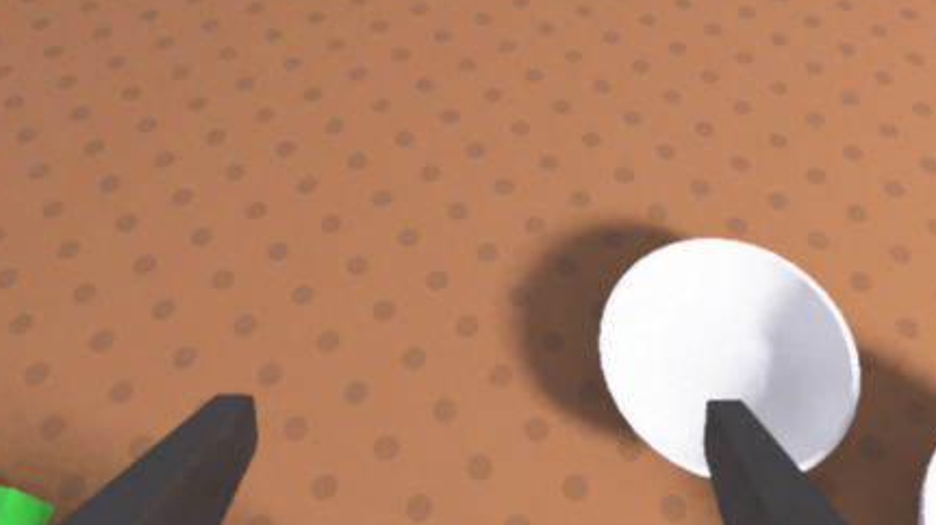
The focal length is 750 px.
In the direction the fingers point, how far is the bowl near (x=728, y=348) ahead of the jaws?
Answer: 9.9 inches.
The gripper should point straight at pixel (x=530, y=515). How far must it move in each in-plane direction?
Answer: 0.3 inches to the right / 7.0 inches down.
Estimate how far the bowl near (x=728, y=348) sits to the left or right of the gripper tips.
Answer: 4.6 inches to the right.
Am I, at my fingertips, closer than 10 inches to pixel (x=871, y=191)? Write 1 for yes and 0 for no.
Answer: 0
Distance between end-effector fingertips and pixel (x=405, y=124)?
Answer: 15.1 inches.
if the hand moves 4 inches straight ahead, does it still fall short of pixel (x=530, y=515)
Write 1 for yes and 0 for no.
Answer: 1
